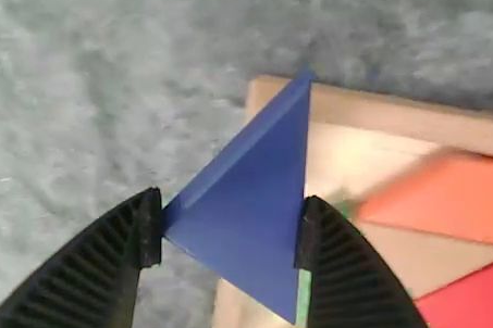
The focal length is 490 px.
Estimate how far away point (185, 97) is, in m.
0.17
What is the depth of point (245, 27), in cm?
15.6
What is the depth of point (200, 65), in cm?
16.3
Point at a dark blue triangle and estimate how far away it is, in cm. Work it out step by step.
Position in the image: (253, 197)
Opposite edges: (175, 197), (304, 198)
Size in pixels = √((304 − 175)² + (198 − 197)²) = 129 px
Actual size ≈ 3.3 cm
Distance from the camera = focal length × actual size ÷ size in pixels = 490 × 3.3 ÷ 129 = 12.5 cm
